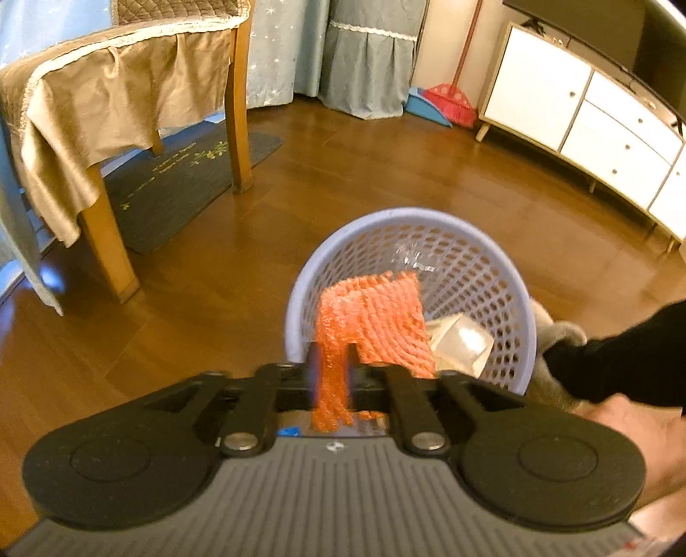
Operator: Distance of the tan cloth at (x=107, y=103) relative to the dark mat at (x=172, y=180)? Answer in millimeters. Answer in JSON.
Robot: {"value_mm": 471}
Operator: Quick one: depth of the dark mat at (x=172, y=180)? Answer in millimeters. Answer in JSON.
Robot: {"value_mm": 695}
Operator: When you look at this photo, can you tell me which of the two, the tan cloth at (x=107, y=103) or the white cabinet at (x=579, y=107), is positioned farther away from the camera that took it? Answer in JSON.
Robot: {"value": "white cabinet"}
